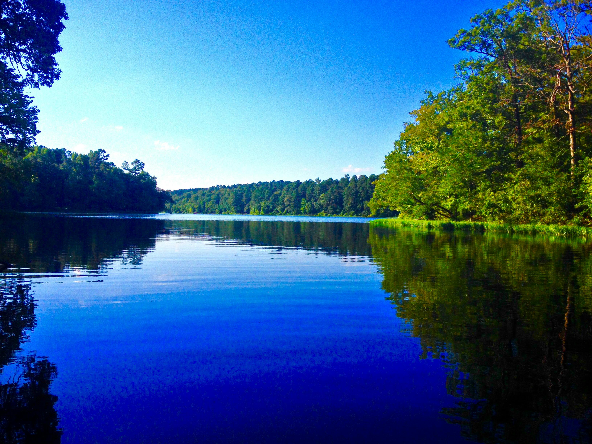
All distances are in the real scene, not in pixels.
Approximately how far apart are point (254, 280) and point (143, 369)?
650 cm

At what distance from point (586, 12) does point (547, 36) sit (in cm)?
304

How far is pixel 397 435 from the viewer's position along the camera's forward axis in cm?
333

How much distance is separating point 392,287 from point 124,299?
6309mm

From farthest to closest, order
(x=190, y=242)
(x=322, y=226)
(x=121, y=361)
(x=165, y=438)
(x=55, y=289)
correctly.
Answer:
(x=322, y=226) > (x=190, y=242) > (x=55, y=289) > (x=121, y=361) > (x=165, y=438)

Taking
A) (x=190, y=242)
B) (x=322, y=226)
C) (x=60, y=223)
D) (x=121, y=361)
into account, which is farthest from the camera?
(x=322, y=226)

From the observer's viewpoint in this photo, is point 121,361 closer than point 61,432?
No

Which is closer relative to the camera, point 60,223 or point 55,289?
point 55,289

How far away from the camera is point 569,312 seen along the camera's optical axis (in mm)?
7285

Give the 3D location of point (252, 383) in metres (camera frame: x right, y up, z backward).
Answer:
(-0.46, -1.72, -4.23)

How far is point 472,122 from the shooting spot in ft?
138

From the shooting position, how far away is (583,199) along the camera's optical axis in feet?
105

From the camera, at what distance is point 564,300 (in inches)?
325

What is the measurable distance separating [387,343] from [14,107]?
44.3 metres

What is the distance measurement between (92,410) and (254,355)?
6.44 feet

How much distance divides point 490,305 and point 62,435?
23.9ft

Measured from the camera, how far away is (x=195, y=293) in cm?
915

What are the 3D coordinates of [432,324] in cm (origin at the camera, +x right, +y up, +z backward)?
(226, -168, -655)

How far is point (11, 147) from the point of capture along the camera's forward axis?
4006 cm

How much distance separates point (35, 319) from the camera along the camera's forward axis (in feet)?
21.2

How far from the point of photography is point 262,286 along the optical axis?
33.1 ft

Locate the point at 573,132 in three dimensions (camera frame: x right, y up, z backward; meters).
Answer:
(23.04, 7.39, -32.91)

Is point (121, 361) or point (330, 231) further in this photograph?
point (330, 231)
